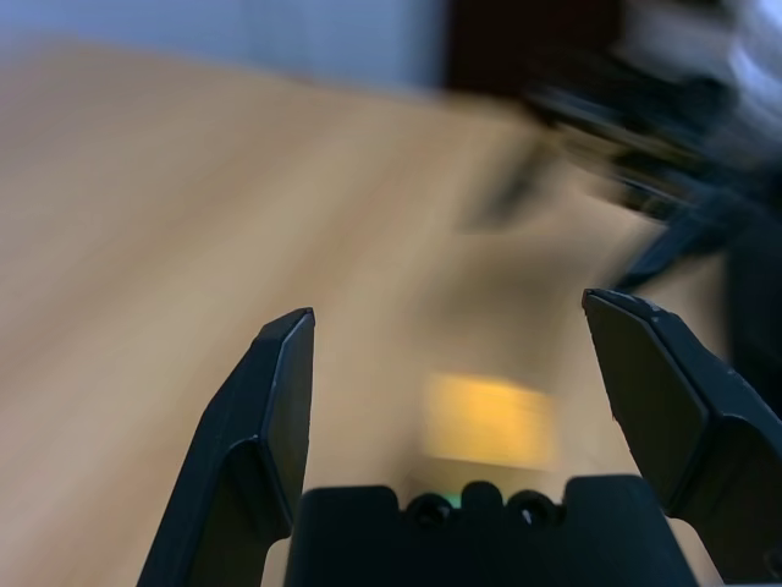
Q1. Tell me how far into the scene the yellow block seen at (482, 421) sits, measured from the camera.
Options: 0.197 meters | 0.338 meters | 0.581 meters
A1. 0.338 meters

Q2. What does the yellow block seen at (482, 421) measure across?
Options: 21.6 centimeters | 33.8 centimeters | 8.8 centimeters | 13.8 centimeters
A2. 8.8 centimeters

